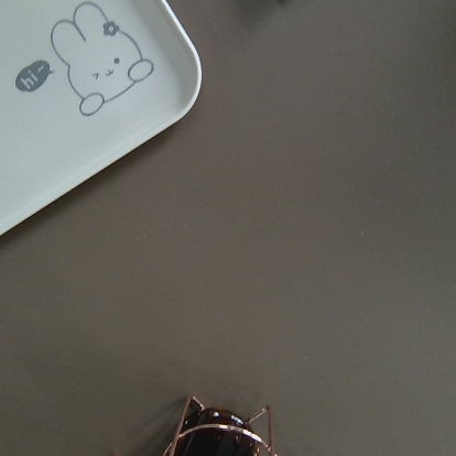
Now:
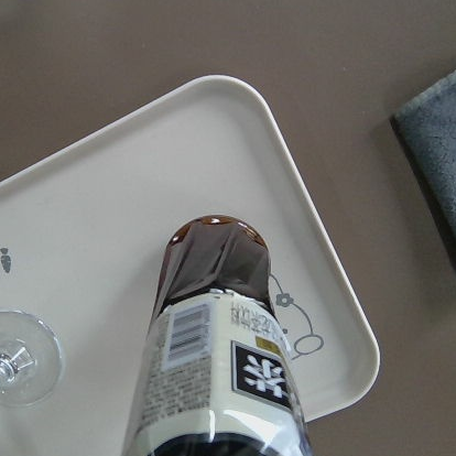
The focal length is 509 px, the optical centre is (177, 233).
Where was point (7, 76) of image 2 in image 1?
out of view
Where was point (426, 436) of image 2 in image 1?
[263, 149]
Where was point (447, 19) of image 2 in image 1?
out of view
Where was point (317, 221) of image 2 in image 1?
out of view
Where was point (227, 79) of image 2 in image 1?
out of view
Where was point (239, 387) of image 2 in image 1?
out of view
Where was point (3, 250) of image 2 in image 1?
out of view
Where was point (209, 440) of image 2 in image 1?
out of view
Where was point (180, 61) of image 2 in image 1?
out of view
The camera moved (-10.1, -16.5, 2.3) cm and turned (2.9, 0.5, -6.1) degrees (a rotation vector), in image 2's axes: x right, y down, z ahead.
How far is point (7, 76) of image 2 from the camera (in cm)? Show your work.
In image 1: out of view, so can't triangulate
Depth ≈ 31.6 cm
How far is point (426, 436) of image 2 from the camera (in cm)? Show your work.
In image 1: (263, 149)
Lens distortion: small
With the camera's turn undone = (263, 149) rotated by (-2.9, -0.5, 6.1) degrees = (265, 185)
Parallax in y = 185 - 436 = -251 px
Pixels from centre = 185 - 233 = -48 px
Depth = (focal length * move down - pixels from centre * move ahead) / parallax = (509 * (-16.5) - (-48) * 2.3) / (-251) = (-8398.5 - (-110.4)) / (-251) = -8288.1 / (-251) = 33.0 cm
